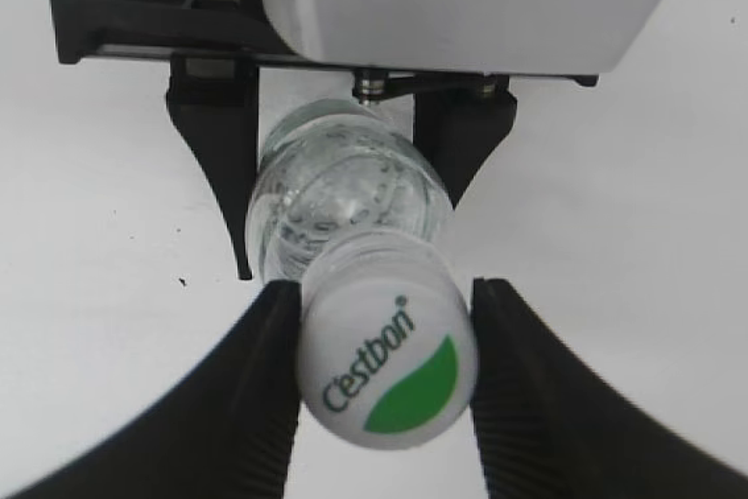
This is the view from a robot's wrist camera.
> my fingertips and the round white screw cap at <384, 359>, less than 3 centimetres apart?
yes
